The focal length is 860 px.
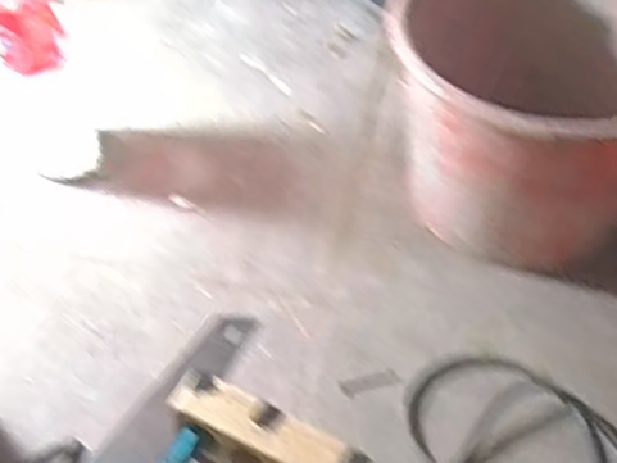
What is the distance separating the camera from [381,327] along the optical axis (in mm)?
770

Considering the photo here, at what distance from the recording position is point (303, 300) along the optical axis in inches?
31.17

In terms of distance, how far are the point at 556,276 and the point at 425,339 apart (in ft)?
0.507

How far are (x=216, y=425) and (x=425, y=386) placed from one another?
0.200 m

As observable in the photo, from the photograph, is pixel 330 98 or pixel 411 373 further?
pixel 330 98

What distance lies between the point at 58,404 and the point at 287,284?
0.781ft

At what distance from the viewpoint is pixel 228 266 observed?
81.3cm

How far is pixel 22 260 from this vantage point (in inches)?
33.06

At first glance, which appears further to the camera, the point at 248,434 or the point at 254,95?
the point at 254,95

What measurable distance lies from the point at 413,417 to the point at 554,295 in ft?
0.649

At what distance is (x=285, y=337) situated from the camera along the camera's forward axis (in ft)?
2.491

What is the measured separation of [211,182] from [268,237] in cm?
10.5

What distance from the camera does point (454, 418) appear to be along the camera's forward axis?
2.315 ft

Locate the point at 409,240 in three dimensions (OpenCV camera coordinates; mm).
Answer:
(97, 10, 843)

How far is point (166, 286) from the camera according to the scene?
0.781 metres

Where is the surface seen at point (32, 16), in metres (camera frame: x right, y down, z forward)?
(-0.257, -0.199, 0.809)

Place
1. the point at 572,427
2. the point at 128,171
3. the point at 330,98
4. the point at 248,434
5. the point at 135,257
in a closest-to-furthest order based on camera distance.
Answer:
1. the point at 248,434
2. the point at 572,427
3. the point at 135,257
4. the point at 128,171
5. the point at 330,98

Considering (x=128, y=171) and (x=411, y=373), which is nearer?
(x=411, y=373)

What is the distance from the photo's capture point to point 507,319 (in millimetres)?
784

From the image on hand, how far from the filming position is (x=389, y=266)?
823 mm

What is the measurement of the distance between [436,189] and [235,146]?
9.05 inches

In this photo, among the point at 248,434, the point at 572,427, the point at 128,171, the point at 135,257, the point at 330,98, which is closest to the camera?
the point at 248,434

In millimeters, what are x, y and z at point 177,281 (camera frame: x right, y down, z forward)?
(-121, 46, 787)
